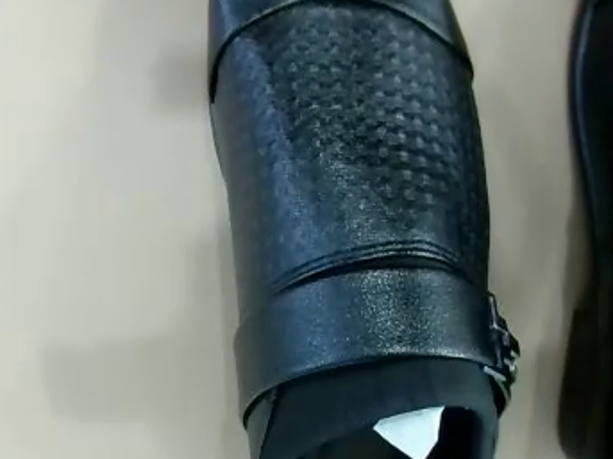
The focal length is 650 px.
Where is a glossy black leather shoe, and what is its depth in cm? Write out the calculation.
Pixel: (344, 108)
Edge pixels: (240, 297), (484, 272)
Size in pixels = √((484 - 240)² + (297 - 272)²) = 245 px
Actual size ≈ 6.6 cm
Distance = focal length × actual size / size in pixels = 650 × 6.6 / 245 = 17.5 cm
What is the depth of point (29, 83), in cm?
21.6
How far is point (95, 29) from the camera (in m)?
0.21
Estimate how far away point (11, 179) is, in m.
0.23
